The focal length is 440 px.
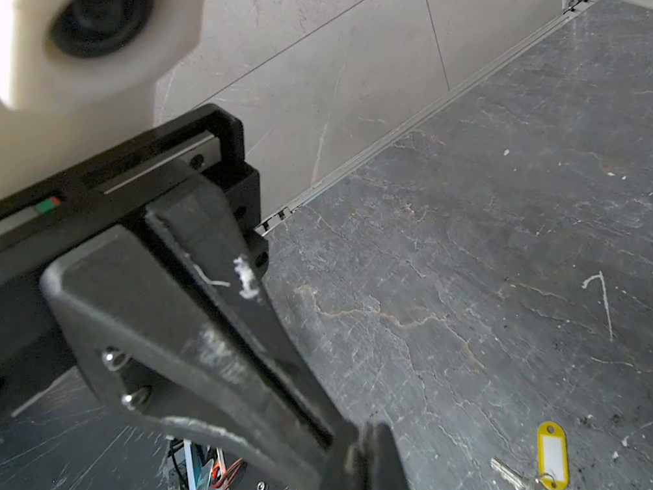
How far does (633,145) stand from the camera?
48.4 cm

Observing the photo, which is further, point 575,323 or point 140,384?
point 575,323

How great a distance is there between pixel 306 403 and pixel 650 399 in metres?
0.38

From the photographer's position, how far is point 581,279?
431 millimetres

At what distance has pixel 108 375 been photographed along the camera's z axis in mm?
130

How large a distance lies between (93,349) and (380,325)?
413 mm

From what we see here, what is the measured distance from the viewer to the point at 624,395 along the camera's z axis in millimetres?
366

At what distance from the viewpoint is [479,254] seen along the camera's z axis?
500 millimetres

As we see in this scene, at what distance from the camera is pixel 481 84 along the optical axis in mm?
664

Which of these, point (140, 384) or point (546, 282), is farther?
point (546, 282)

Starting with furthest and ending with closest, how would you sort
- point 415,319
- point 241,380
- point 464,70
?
point 464,70 → point 415,319 → point 241,380

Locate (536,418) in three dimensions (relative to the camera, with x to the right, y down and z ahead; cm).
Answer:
(18.6, 14.2, 38.9)

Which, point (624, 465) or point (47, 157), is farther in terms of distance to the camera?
point (624, 465)

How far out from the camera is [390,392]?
0.46 meters

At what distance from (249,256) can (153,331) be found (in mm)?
29

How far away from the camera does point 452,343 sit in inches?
18.07

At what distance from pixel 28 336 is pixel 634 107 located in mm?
639

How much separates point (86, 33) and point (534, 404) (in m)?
0.43

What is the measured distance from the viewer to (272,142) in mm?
699

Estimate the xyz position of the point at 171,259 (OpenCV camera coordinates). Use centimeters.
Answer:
(-4.2, 0.3, 12.6)

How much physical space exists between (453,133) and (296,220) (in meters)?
0.27

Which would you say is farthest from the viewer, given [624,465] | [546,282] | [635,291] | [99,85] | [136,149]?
[546,282]

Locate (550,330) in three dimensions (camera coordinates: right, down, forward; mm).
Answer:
(220, 77, 421)
